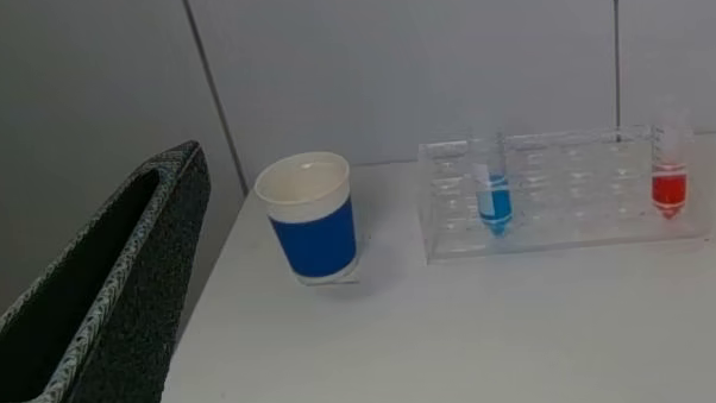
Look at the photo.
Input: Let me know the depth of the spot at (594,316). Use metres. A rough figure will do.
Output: 0.57 m
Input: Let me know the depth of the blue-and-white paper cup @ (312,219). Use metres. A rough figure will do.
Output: 0.64 m
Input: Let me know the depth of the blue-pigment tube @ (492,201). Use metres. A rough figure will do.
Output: 0.65 m
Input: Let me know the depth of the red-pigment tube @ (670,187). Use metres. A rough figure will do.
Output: 0.60 m
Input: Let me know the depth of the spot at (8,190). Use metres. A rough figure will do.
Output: 0.99 m
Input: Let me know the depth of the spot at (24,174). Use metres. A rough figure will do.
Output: 0.97 m
